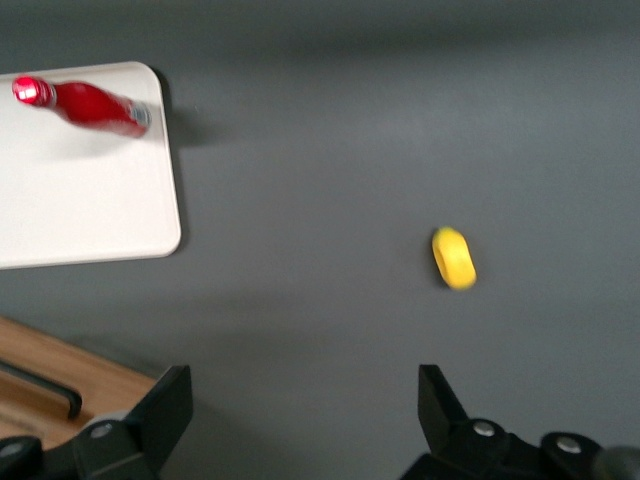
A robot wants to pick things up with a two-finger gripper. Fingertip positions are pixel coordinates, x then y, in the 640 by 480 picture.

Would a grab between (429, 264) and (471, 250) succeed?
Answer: Yes

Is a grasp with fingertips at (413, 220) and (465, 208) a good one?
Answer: No

